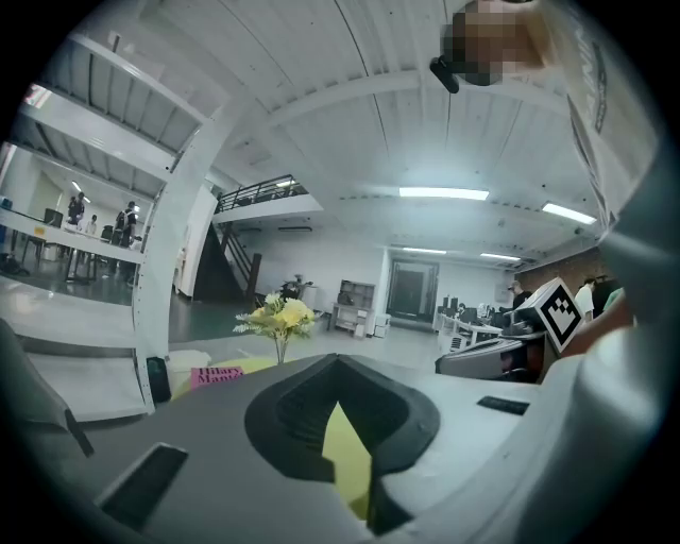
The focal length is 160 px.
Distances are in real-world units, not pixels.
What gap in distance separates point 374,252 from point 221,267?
4.27 metres

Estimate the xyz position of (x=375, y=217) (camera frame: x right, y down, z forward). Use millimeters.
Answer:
(865, -1277, 3698)

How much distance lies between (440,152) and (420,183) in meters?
0.68

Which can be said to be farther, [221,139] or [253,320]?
[221,139]

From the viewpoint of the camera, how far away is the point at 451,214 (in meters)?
2.80

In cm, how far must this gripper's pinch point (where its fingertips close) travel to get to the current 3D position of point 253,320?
38.1

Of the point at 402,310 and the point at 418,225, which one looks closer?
the point at 418,225

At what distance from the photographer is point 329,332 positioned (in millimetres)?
3774

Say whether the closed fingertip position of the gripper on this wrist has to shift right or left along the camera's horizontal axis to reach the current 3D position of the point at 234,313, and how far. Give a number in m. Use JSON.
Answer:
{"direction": "left", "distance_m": 1.894}

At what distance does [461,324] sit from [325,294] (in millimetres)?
3307

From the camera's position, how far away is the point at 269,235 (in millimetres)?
5388

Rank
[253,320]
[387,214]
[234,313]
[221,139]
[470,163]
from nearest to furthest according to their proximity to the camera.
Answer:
[253,320], [221,139], [470,163], [234,313], [387,214]

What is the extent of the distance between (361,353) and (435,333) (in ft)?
11.99

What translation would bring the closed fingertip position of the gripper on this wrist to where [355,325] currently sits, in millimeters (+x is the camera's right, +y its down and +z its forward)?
(377, 1309, 3672)

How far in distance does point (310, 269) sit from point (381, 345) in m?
2.78

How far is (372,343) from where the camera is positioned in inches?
130.82

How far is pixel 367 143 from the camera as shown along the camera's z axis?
172.8 centimetres

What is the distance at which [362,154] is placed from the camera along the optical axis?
1917 mm

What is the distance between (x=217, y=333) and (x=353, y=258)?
133.64 inches

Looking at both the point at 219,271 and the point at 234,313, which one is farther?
the point at 219,271

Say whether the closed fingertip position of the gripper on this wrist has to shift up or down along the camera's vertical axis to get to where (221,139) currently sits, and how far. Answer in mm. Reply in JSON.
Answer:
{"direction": "up", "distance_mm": 1232}

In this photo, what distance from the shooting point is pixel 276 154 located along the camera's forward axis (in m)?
1.78

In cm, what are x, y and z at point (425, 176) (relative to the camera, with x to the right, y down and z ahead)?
(129.3, -140.8, 204.2)

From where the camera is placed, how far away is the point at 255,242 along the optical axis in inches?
219.08

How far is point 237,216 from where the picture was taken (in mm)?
4625

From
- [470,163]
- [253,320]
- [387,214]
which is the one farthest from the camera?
[387,214]

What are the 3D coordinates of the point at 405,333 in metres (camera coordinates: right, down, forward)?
(2.034, 1.956, 4.565)
